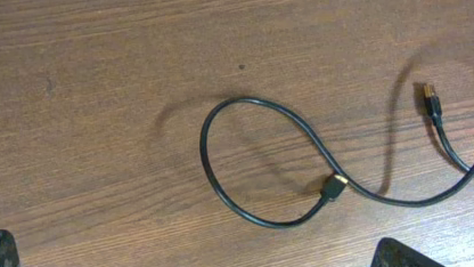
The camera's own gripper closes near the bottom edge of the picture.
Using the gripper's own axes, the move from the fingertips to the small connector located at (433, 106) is 22 centimeters right, 7 centimeters down and 25 centimeters forward.
